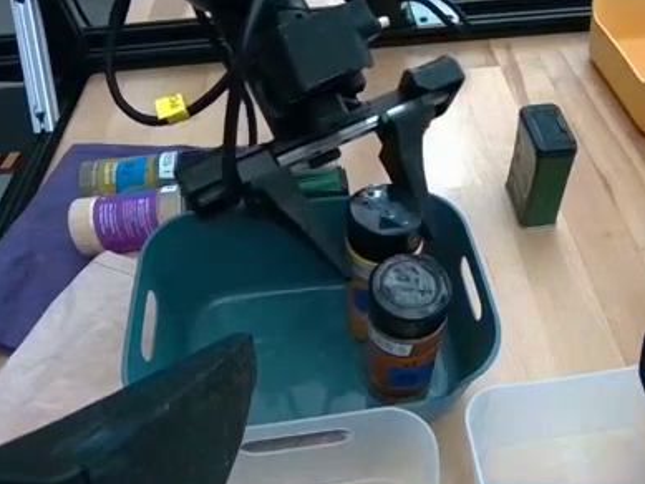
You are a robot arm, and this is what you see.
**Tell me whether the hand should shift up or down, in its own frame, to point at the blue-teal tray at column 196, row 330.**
Down.

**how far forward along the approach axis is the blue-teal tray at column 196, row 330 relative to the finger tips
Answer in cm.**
Around 25 centimeters.

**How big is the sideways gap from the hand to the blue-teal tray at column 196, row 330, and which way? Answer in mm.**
Left 152 millimeters.

